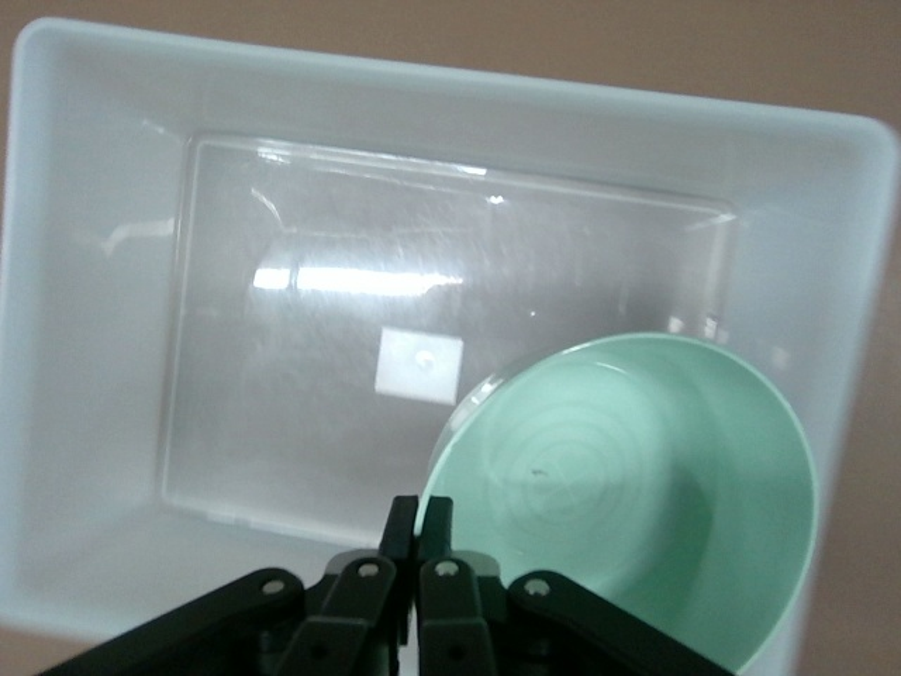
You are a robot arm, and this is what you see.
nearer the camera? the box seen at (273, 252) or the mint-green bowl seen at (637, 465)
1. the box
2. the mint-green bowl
2
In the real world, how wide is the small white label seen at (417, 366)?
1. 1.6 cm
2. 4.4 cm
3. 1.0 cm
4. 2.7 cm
2
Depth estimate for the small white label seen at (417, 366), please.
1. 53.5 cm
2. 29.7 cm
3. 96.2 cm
2
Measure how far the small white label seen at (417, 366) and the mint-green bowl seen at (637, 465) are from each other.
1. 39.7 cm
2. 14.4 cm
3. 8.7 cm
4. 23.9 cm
2
